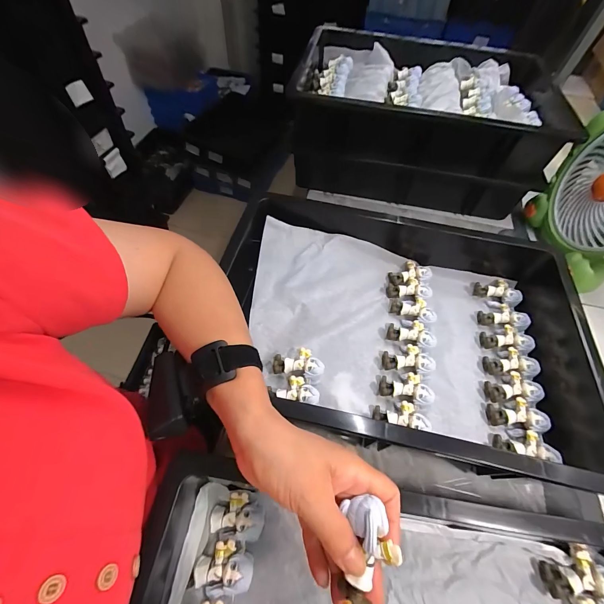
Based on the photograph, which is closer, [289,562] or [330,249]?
[289,562]

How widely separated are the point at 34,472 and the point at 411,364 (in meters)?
0.360

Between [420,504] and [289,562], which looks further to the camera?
[420,504]

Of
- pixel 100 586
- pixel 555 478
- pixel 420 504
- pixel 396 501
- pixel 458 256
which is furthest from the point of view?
pixel 458 256

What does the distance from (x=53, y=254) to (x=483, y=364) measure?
0.470m

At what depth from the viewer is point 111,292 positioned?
246mm

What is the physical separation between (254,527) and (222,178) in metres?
2.719

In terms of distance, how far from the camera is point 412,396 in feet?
1.195

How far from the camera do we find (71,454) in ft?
0.589

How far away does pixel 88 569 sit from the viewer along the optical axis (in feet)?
0.561

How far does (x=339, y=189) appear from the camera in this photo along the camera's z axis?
2.093 feet

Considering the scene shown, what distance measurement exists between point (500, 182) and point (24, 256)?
620 millimetres

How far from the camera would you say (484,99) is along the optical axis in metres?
0.553

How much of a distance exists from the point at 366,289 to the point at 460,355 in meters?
0.156

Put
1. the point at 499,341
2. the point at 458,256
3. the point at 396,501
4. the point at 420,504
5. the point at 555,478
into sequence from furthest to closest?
the point at 458,256
the point at 499,341
the point at 420,504
the point at 555,478
the point at 396,501

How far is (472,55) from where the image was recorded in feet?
1.969

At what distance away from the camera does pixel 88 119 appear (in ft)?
3.927

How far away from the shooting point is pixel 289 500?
0.188 meters

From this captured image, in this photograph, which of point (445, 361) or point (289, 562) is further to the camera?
point (445, 361)

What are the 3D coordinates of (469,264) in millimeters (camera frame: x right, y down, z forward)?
(294, -66, 536)

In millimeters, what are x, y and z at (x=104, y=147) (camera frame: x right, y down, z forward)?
(-868, -678, 1342)

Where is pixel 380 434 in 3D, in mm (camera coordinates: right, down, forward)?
(71, 120, 277)

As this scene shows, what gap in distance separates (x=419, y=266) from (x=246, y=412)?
1.192ft
